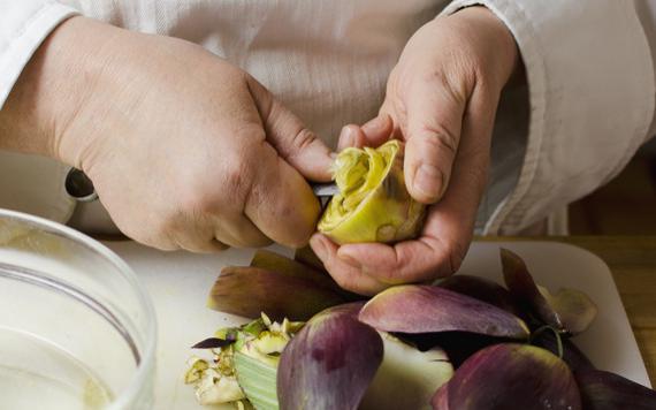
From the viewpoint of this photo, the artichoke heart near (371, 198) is 0.819 m away.
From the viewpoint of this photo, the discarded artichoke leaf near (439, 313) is 0.810 m away.
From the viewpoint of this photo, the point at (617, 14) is 0.997 m away.
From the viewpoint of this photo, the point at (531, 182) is 1.031 m away.
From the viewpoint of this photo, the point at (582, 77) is 0.993 m away.
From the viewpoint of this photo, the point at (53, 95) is 0.890 m away.
